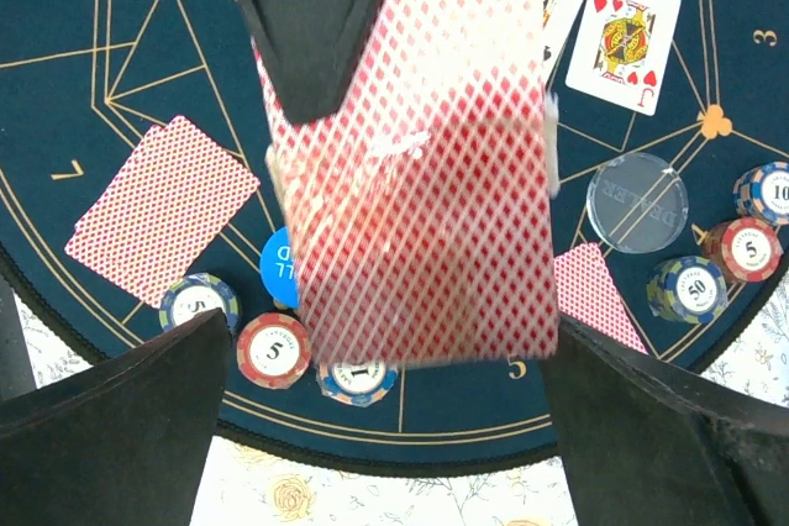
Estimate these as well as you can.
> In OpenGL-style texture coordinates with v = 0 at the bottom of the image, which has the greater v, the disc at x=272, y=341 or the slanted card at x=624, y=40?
The slanted card.
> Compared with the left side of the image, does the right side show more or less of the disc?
Less.
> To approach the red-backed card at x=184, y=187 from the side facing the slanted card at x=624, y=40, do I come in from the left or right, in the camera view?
Right.
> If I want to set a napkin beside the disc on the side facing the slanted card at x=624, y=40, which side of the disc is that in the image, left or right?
Right.
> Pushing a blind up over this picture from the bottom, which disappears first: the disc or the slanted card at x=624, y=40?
The disc.
